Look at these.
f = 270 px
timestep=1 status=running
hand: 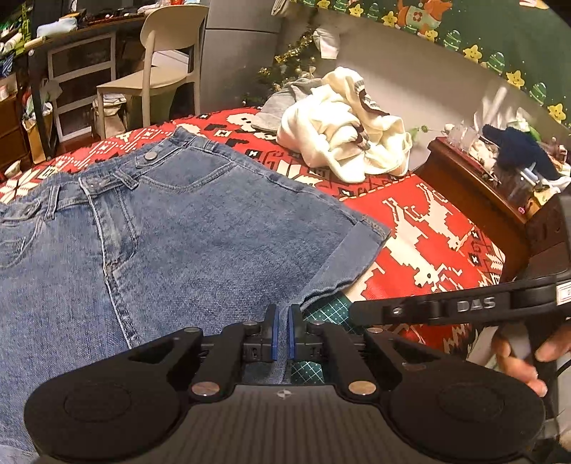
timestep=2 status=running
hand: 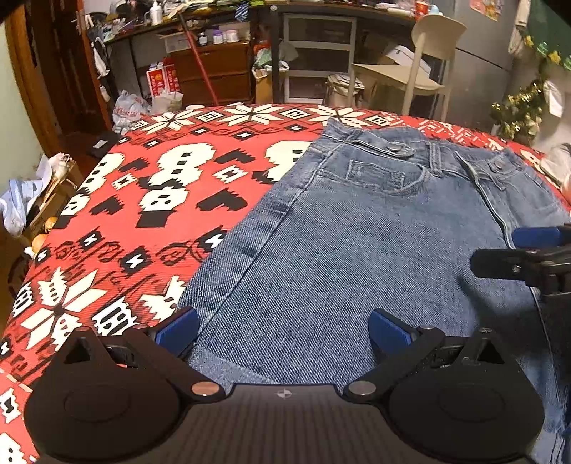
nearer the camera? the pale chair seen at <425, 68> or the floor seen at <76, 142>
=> the pale chair
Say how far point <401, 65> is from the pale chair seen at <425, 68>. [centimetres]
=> 16.2 cm
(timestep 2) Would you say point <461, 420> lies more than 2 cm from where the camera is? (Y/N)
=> Y
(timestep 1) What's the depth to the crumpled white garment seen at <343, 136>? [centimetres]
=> 33.6 cm
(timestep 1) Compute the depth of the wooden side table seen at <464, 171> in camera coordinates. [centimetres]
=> 63.6 cm
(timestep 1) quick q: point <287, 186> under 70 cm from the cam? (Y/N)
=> Y
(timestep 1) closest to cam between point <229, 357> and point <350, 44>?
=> point <229, 357>
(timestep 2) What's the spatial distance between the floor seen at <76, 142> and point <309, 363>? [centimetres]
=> 242.8 cm
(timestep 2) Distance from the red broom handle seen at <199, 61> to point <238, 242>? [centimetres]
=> 151.6 cm
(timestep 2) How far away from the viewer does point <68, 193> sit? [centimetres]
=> 92.5 cm
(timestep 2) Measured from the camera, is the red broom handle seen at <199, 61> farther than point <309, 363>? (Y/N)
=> Y
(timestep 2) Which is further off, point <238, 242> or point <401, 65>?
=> point <401, 65>
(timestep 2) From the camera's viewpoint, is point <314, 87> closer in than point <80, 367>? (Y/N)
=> N
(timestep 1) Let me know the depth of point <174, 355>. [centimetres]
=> 7.5 cm
